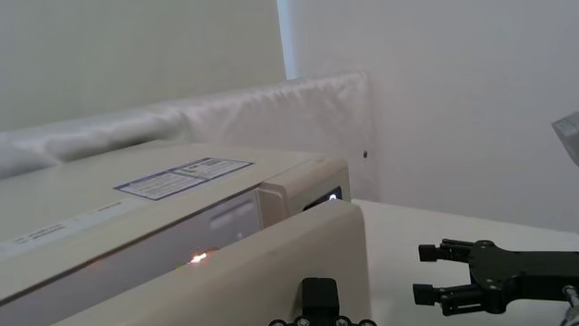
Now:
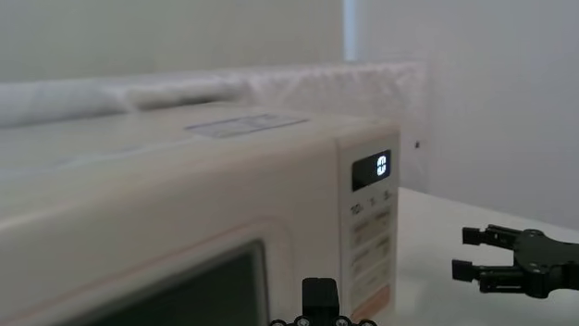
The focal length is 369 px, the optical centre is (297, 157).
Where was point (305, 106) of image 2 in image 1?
[249, 132]
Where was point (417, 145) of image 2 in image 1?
[365, 155]
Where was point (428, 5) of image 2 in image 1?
[360, 17]
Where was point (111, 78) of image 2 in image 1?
[27, 129]
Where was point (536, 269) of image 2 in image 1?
[493, 285]
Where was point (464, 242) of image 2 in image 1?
[422, 259]
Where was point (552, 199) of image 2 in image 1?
[494, 194]
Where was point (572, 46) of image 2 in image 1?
[495, 51]
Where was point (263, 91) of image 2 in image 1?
[203, 122]
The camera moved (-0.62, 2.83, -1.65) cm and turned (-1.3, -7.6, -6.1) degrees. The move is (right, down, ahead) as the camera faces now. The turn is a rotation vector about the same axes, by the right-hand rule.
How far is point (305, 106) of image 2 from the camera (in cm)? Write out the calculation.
Same point in image 1: (249, 132)
Lens distortion: small
Corrected for the turn = (249, 132) rotated by (1.3, 7.6, 6.1) degrees = (301, 121)
Parallax in y = 121 - 106 = 15 px
Pixels from centre = 121 - 157 = -36 px
Depth = (focal length · move down - pixels from centre · move ahead) / parallax = (369 · 2.83 - (-36) · (-1.65)) / 15 = (1044.27 - 59.4) / 15 = 984.87 / 15 = 65.7 cm
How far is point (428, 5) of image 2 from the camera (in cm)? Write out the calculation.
Same point in image 1: (360, 17)
Lens distortion: small
Corrected for the turn = (360, 17) rotated by (1.3, 7.6, 6.1) degrees = (428, 13)
Parallax in y = 13 - 5 = 8 px, too small to triangulate
Depth by eye ≈ 85.2 cm
